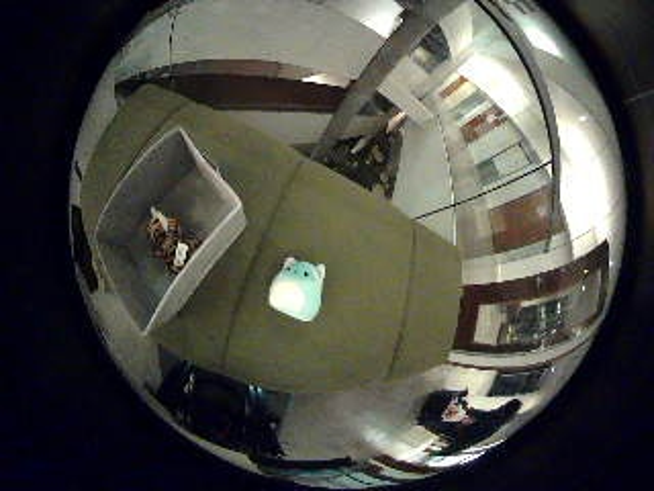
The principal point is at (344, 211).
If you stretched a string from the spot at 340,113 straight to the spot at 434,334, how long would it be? 499 cm
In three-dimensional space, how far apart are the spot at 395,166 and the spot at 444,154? 164 cm
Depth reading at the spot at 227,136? 39 cm
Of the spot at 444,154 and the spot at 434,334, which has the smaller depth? the spot at 434,334
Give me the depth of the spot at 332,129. 434 cm
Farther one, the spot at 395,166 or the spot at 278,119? the spot at 395,166
